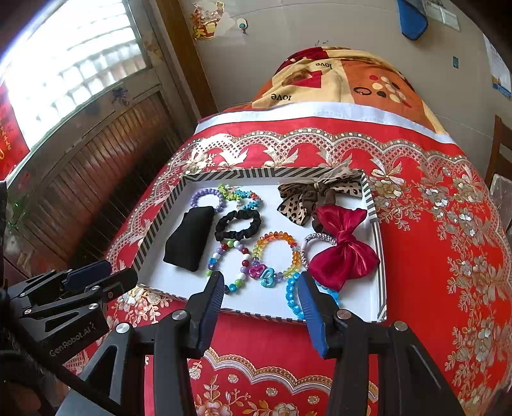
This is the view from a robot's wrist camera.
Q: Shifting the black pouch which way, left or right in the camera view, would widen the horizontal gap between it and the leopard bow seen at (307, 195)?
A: left
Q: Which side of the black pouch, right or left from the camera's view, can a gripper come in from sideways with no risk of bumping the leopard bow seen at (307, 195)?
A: left
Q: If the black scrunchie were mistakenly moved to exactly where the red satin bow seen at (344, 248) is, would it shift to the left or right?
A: right
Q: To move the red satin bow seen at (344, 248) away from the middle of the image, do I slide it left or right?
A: right
